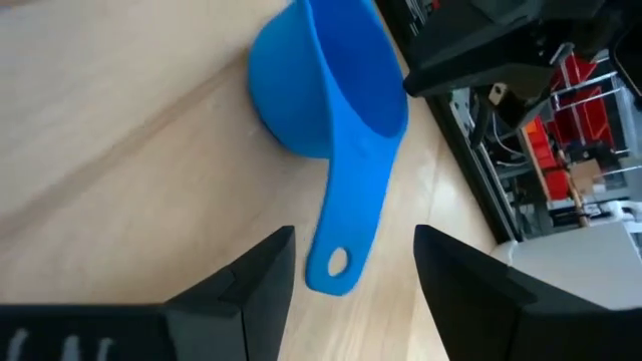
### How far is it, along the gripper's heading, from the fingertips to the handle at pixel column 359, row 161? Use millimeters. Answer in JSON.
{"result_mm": 14}

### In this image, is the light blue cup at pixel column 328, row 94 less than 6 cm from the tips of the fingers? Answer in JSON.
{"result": true}

